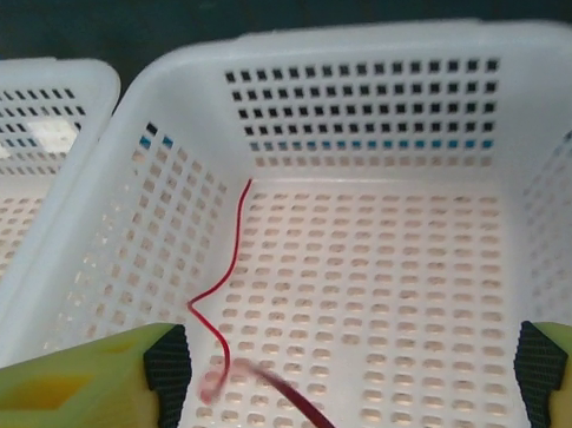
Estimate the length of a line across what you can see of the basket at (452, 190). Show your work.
Real span ≈ 21.7 cm
Edges: (336, 424), (343, 28)
Apparent span = √((343 − 336)² + (424 − 28)²) = 396 px
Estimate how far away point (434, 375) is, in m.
0.25
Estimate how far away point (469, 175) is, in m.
0.30
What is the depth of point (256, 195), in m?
0.34
